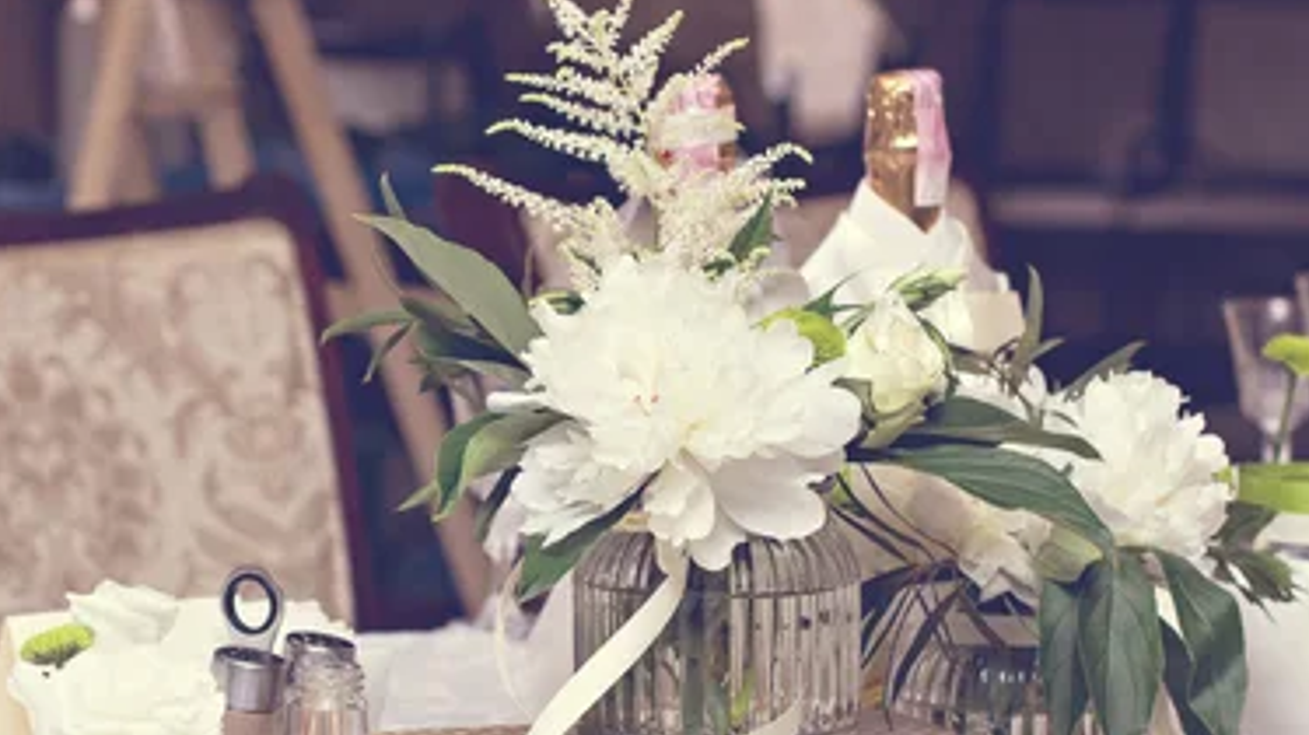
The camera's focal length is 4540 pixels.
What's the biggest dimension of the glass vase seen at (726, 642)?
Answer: 0.09 m
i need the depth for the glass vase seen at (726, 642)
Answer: 1.52 m
